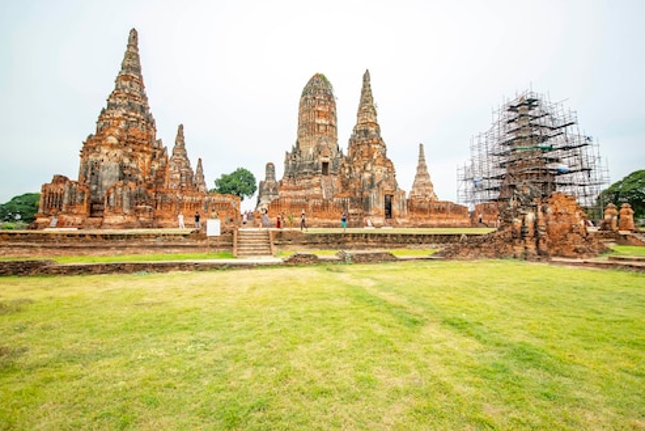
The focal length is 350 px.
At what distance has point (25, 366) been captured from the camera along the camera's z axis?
3.44m

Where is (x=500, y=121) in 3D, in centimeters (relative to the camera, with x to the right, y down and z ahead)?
(1853, -982, 3515)

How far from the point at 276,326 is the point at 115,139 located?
23120mm

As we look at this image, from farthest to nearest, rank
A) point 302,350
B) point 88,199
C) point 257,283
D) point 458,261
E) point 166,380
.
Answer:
point 88,199 → point 458,261 → point 257,283 → point 302,350 → point 166,380

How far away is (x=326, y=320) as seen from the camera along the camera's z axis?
486cm

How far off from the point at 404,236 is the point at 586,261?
7914 millimetres

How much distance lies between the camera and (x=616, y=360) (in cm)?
333

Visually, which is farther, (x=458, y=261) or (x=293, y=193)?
(x=293, y=193)

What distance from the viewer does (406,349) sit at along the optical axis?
150 inches

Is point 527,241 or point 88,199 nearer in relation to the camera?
point 527,241

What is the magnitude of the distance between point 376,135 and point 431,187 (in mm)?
11563

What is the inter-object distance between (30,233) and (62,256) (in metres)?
1.74

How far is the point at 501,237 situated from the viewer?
44.3ft

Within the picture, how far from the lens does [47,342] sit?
13.3 ft

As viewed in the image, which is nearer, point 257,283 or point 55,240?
point 257,283

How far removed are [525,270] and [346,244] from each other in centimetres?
852

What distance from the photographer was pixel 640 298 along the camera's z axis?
5.82 metres

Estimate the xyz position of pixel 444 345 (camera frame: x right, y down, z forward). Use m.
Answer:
(1.36, 1.44, 3.88)

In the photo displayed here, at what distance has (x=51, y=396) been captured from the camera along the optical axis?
2.90m

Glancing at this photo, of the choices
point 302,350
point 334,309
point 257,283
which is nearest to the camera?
point 302,350

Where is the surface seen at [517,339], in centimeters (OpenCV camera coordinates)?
(223, 141, 395)

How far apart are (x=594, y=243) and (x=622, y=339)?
41.0 feet

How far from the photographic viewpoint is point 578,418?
245 cm
